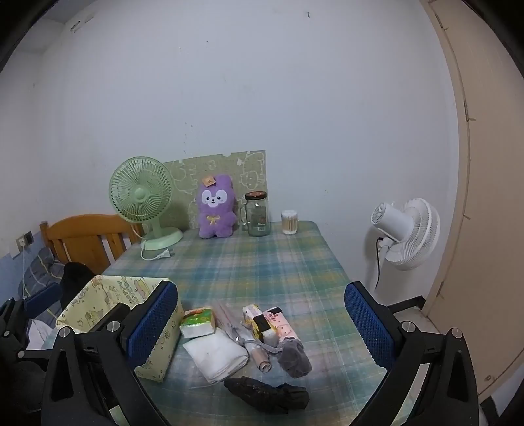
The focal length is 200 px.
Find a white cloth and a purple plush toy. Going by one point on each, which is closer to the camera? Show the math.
White cloth: pixel (215, 354), depth ≈ 24.3 cm
Purple plush toy: pixel (215, 200), depth ≈ 66.6 cm
Comparison: 24.3 < 66.6
Closer to the camera: white cloth
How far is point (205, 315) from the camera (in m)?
0.302
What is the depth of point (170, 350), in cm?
25.1
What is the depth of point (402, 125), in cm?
63.2
